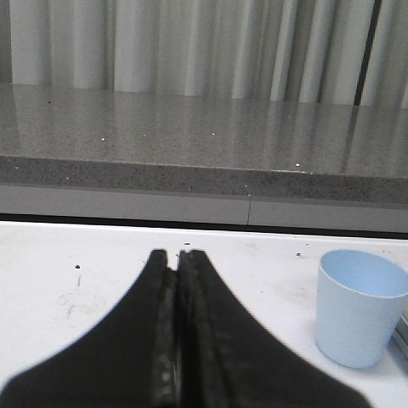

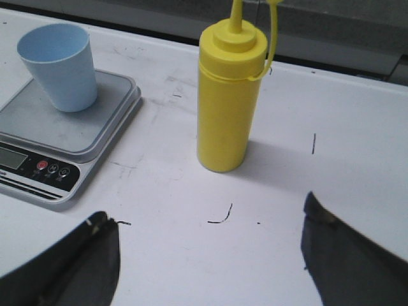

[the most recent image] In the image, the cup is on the left.
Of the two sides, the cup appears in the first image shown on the right.
